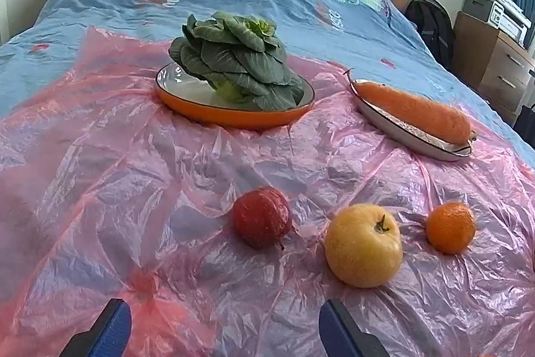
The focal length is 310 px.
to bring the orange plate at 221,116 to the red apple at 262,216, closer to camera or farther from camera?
closer
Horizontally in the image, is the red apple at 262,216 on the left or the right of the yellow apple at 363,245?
left
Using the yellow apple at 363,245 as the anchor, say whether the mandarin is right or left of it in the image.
right
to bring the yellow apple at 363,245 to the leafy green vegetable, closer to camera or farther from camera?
farther
